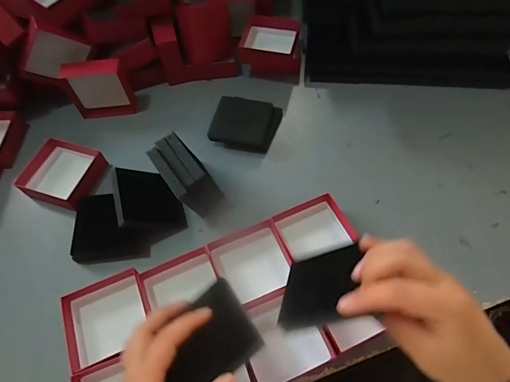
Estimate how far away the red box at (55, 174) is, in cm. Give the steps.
Opposite edges: (83, 146), (42, 201)
Physical span: about 10.1 cm
Span in the image = sqrt((83 - 42)^2 + (201 - 146)^2) = 69 px
Focal length: about 350 px
Distance = focal length * physical span / span in the image = 350 * 10.1 / 69 = 51.2 cm
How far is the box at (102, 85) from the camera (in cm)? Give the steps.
Opposite edges: (64, 88), (132, 88)
Physical span: about 10.7 cm
Span in the image = 132 - 64 = 68 px
Distance = focal length * physical span / span in the image = 350 * 10.7 / 68 = 55.1 cm
